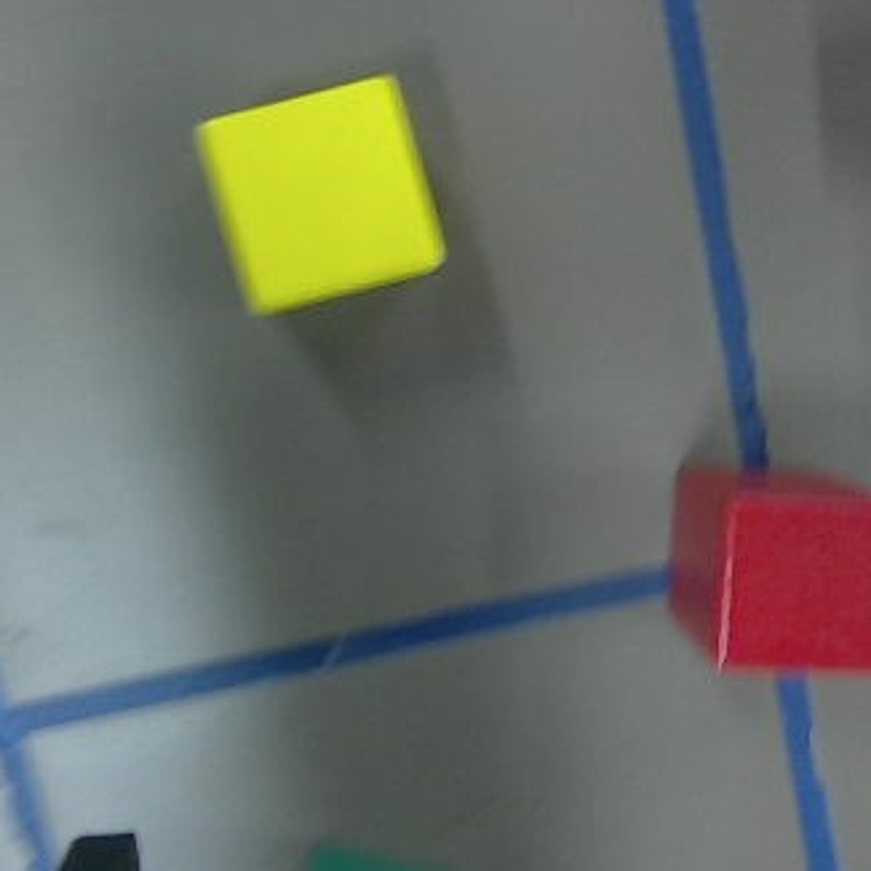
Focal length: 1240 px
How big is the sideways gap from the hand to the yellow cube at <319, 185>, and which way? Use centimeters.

3.7cm to the left

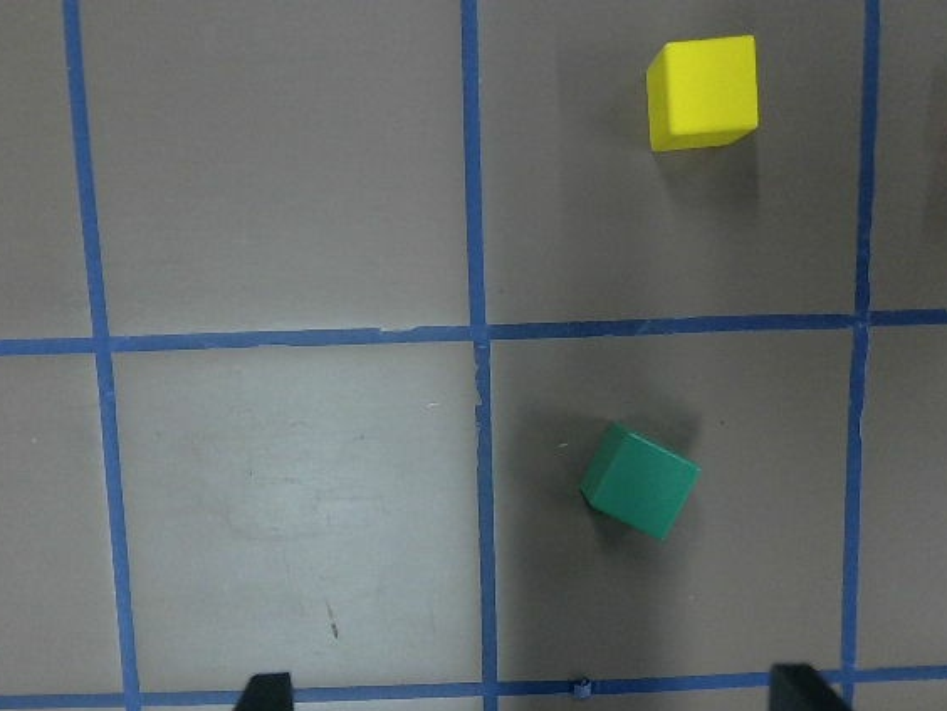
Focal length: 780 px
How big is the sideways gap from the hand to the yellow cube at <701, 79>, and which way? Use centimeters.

11.5cm to the right

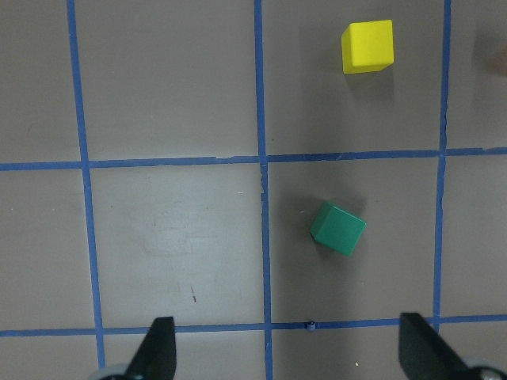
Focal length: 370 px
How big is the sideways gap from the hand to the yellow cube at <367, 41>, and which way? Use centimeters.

11.5cm to the right

